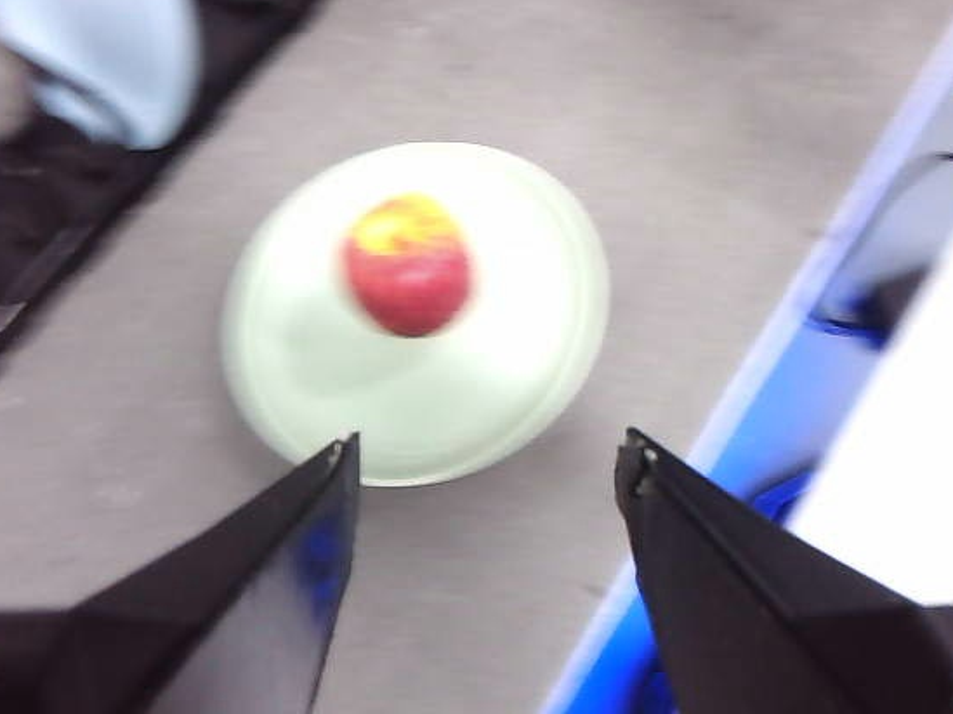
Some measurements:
Q1. Is my end effector aligned on the apple seen at (410, 264) inside 50 mm? Return a boolean.
A1. True

Q2. What's the distance from the claw tips to the green plate seen at (495, 384), in millimetres?
A2. Roughly 290 mm.

Q3. In the approach direction, what's the distance between the fingertips and the apple seen at (410, 264), in millimetres?
A3. Roughly 172 mm.

